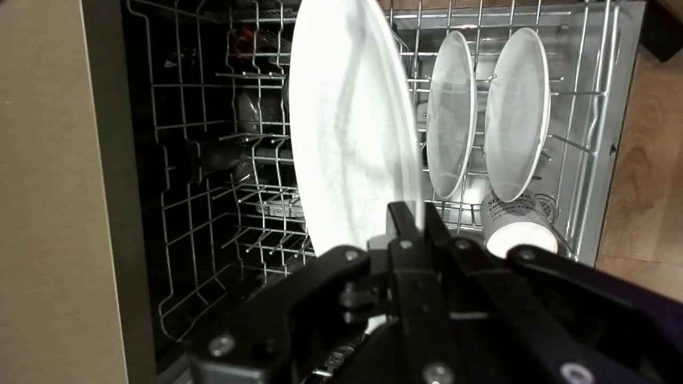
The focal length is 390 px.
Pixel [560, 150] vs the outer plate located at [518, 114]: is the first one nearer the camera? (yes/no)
No.
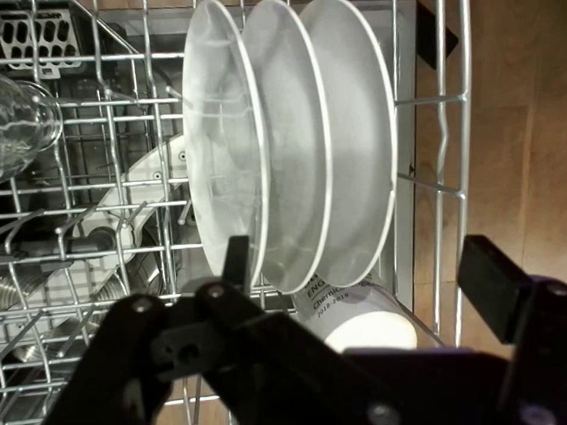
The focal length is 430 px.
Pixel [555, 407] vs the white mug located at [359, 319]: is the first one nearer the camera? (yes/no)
Yes.
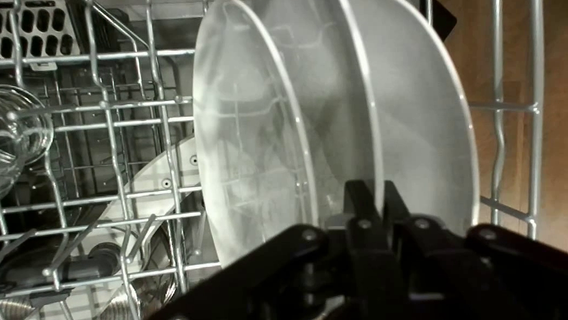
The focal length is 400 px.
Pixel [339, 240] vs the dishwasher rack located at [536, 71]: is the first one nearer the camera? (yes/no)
Yes.
